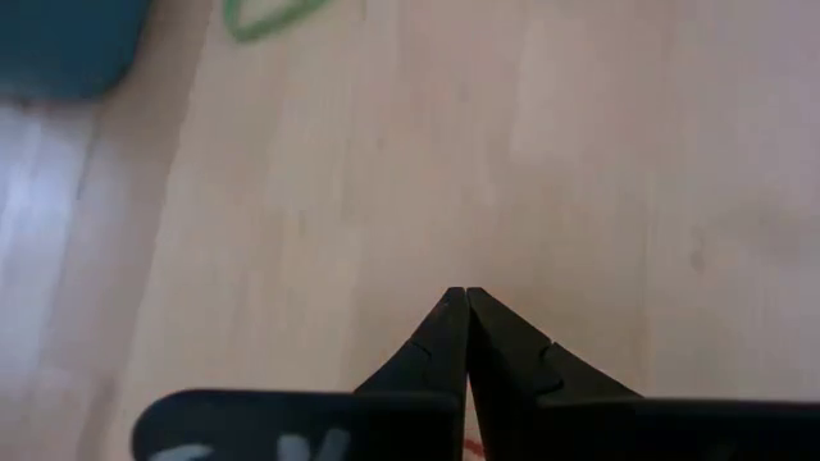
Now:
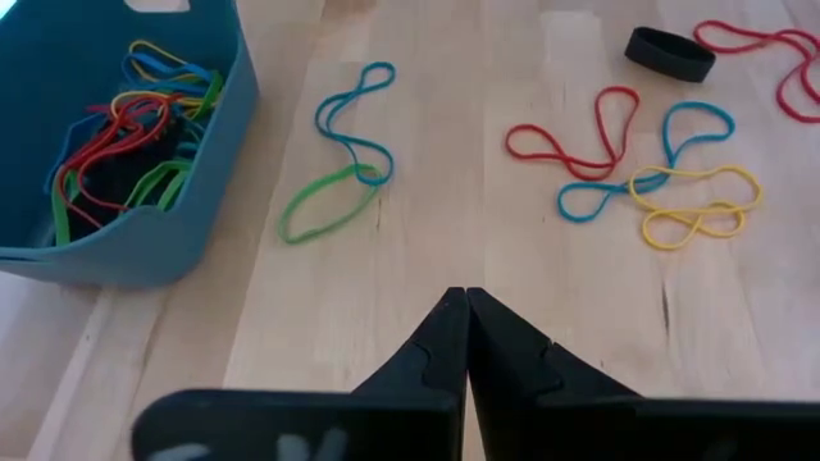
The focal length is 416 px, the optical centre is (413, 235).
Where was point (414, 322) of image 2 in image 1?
[398, 152]
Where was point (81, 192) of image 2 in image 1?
out of view
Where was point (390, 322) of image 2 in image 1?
[364, 151]
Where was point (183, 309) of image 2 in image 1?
[116, 129]
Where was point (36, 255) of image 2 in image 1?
out of view
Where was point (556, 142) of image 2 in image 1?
out of view
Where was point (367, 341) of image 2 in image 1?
[330, 177]
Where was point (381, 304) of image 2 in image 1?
[354, 124]
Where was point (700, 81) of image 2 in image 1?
out of view
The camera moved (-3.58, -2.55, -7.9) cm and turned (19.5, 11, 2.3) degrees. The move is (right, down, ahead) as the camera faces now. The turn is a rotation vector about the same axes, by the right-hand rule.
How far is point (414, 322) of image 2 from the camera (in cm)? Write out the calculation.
Match in image 1: (398, 152)
Lens distortion: small
Corrected for the turn = (398, 152) rotated by (-19.5, -11, -2.3) degrees = (316, 298)
Shift in x = 316 - 414 = -98 px
Pixels from centre = 316 - 413 = -97 px
Depth = (focal length · move right - pixels from centre · move ahead) / shift = (416 · (-3.58) - (-97) · (-7.9)) / (-98) = (-1489.28 - 766.3) / (-98) = -2255.58 / (-98) = 23.0 cm
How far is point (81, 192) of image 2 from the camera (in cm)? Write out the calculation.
Match in image 1: out of view, so can't triangulate
Depth ≈ 26.1 cm
